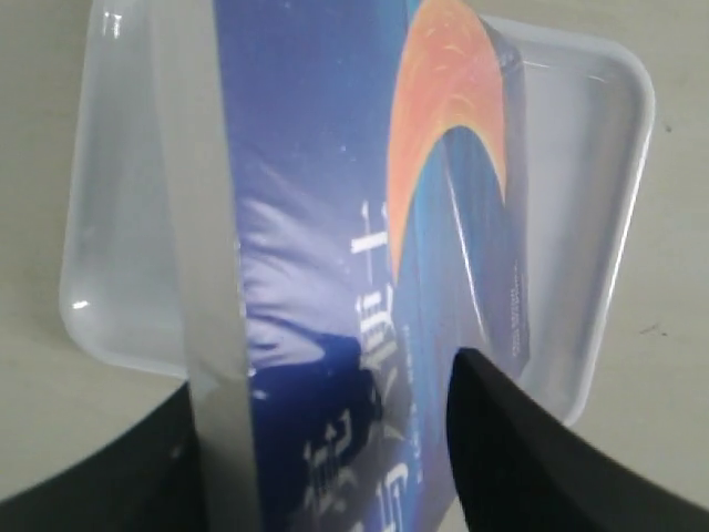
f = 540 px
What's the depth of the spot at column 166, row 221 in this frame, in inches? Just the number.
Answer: 10.6
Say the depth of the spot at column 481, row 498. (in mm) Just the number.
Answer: 97
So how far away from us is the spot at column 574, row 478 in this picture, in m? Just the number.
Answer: 0.072
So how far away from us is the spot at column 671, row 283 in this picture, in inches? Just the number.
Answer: 10.7
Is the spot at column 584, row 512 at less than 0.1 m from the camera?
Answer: yes
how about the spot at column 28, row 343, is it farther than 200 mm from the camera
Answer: yes
